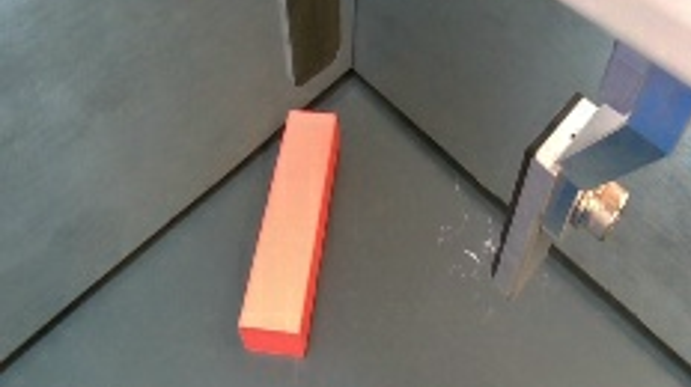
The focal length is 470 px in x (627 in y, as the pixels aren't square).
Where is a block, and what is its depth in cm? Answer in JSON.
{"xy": [275, 314], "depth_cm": 29.5}
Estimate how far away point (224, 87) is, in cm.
36.8
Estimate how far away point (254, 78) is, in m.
0.380
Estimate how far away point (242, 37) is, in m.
0.373
